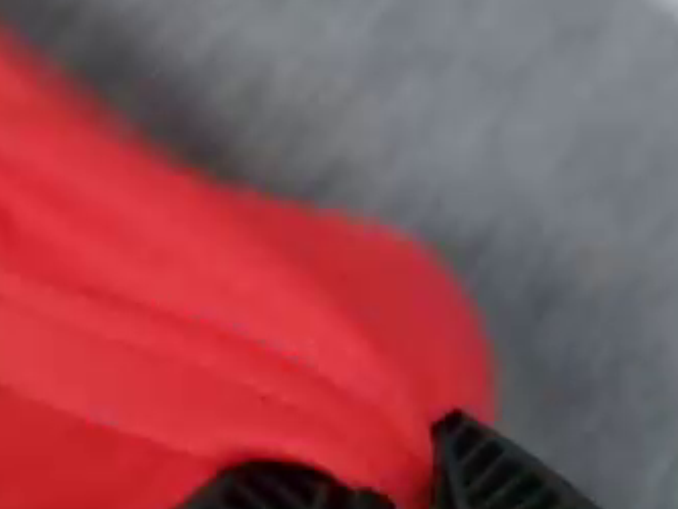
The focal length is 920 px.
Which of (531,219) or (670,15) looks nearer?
(531,219)

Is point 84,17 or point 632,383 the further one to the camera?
point 632,383

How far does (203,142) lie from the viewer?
0.966 ft

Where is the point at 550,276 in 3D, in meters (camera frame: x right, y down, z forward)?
(0.076, 0.008, 0.326)

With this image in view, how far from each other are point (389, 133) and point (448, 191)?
29mm

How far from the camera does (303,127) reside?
1.003 feet

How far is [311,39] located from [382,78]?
1.07 inches

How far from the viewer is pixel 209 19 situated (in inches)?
11.86

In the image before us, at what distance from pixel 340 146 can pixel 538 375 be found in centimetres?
10.5

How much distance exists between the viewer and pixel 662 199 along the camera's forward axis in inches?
13.70

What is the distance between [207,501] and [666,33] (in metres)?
0.32

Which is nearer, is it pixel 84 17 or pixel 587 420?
pixel 84 17

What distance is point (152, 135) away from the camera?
0.29m

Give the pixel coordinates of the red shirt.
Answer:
(101, 344)

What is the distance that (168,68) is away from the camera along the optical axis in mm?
295

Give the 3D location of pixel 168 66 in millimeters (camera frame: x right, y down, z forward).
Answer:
(-52, -58, 295)

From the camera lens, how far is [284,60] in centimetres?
30.7

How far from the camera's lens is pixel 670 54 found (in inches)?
14.19
